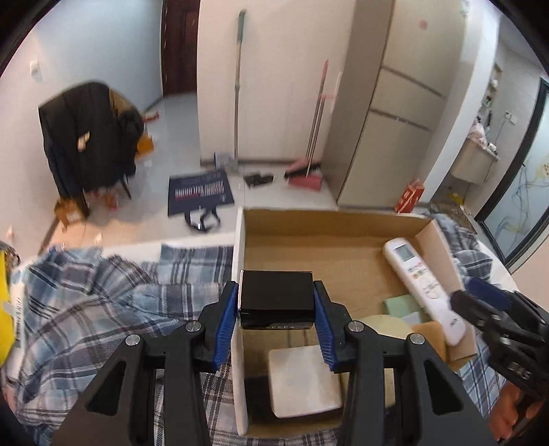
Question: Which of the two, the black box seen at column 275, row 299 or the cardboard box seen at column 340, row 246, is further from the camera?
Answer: the cardboard box

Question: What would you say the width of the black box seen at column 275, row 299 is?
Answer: 0.04 m

